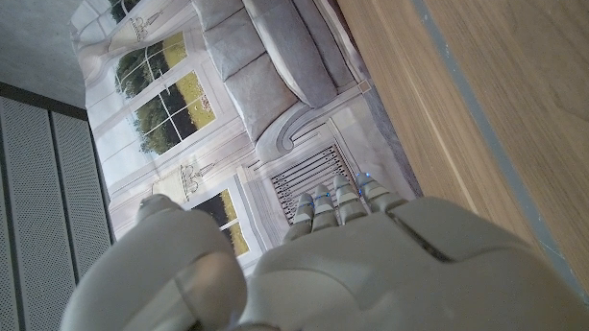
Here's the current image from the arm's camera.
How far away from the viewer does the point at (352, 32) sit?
55.8 cm.
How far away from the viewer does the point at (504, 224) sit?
25.9 cm.
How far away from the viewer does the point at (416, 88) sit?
35.1 cm.
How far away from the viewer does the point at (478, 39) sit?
21.0 cm.
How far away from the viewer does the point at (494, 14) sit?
18.8 cm.
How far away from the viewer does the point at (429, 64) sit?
30.0 cm.
